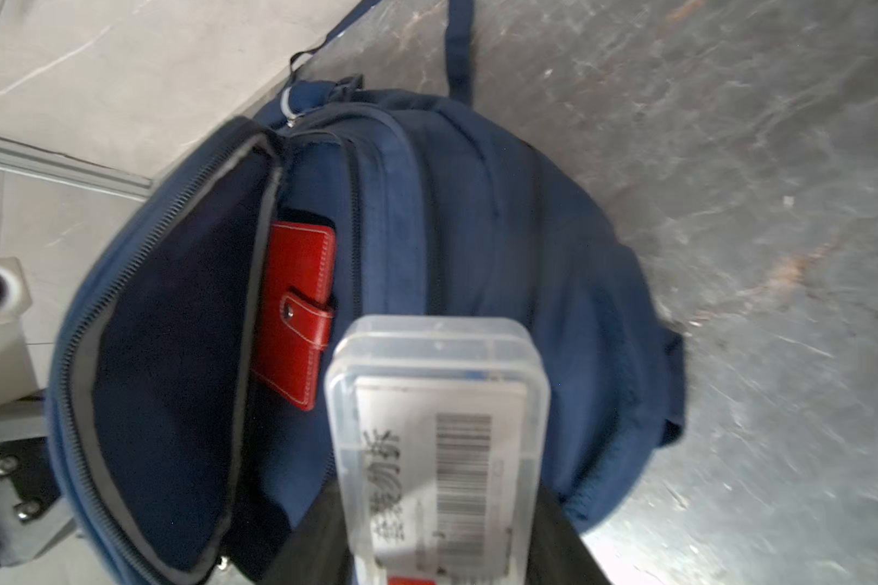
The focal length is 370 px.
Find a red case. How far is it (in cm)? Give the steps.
Position in the image: (296, 316)
Endpoints: (284, 396), (307, 224)
Size in the image = √((307 - 284)² + (396 - 224)²) = 174 px
Real size ≈ 10.4 cm
Depth = focal length · real size / size in the image = 370 · 10.4 / 174 = 22.1 cm
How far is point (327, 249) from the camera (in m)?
0.22
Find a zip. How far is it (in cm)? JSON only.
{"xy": [100, 515], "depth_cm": 14.0}
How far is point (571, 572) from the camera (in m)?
0.06
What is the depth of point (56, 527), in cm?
16.7
